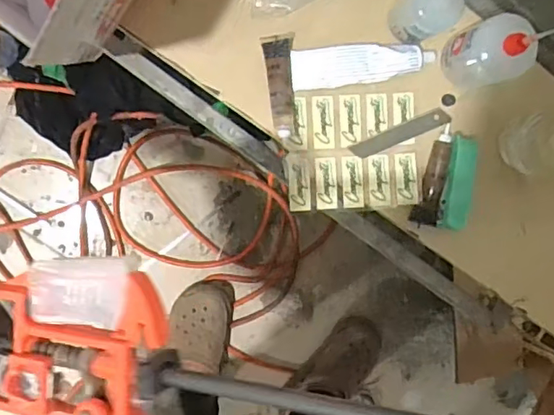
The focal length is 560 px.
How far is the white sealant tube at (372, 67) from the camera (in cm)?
52.4
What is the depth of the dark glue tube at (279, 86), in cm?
53.0
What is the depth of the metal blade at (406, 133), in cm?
55.1
